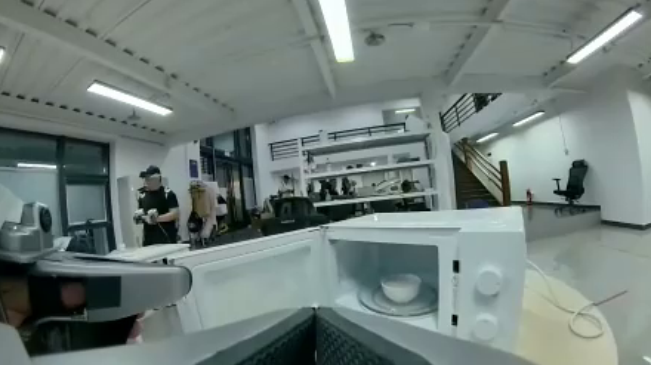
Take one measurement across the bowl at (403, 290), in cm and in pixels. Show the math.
Actual size ≈ 9.2 cm
Edge pixels: (380, 288), (419, 288)
Size in pixels = 419 − 380 = 39 px
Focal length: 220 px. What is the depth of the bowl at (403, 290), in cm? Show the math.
Distance from the camera = focal length × actual size / size in pixels = 220 × 9.2 / 39 = 51.9 cm
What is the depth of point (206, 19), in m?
1.656
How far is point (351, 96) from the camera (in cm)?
348.2
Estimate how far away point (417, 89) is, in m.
3.235
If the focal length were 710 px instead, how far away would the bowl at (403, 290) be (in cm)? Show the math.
Distance from the camera = focal length × actual size / size in pixels = 710 × 9.2 / 39 = 167.5 cm
